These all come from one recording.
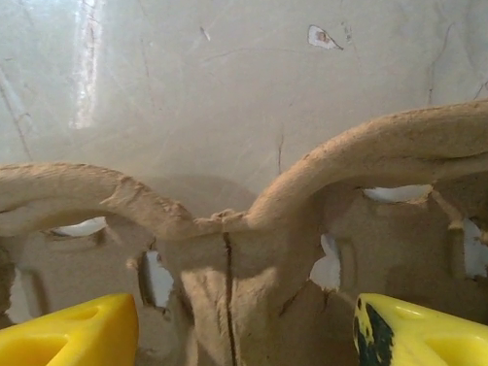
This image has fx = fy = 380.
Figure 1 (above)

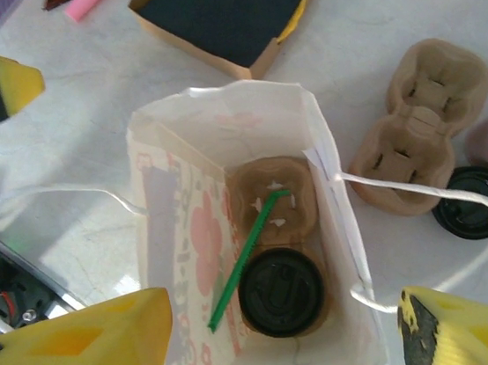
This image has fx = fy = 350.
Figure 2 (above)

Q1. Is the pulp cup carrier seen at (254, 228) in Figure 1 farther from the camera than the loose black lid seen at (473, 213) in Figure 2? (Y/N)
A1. N.

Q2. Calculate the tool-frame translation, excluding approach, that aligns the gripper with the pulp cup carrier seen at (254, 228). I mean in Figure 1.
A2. 0.2 centimetres right and 2.3 centimetres up.

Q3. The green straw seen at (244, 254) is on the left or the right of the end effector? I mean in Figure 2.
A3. Left.

